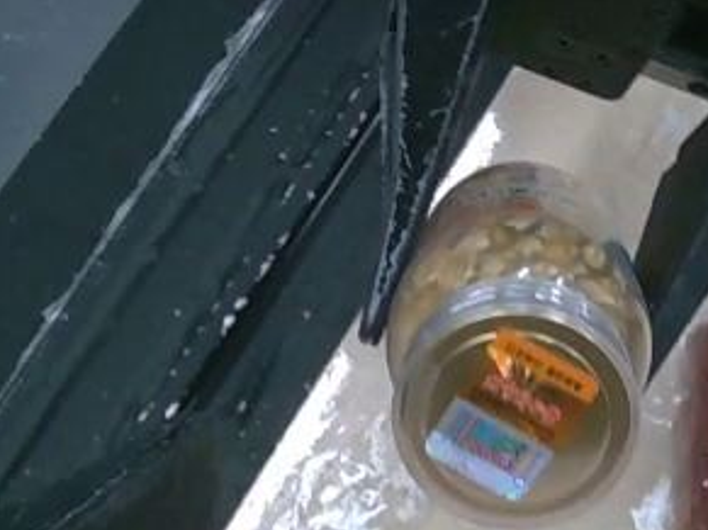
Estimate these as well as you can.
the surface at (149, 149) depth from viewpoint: 40.6 cm.
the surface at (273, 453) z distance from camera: 37.8 cm.
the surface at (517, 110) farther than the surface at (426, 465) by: 24.7 cm.
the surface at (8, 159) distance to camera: 41.3 cm.
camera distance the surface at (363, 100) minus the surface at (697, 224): 22.2 cm.
